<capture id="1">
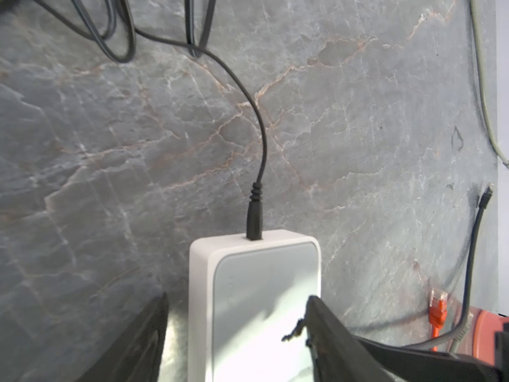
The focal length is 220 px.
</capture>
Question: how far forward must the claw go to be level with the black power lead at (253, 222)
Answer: 2.7 cm

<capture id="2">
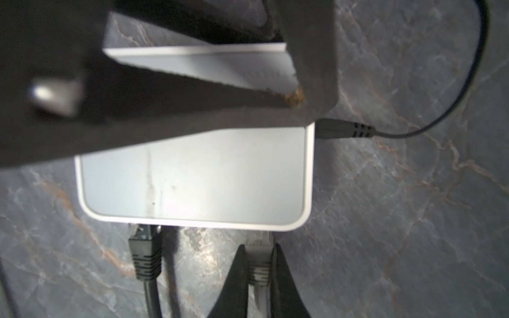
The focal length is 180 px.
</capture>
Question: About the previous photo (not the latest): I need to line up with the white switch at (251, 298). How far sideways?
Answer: 1.0 cm right

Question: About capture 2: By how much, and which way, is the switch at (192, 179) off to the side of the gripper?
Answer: 2.6 cm left

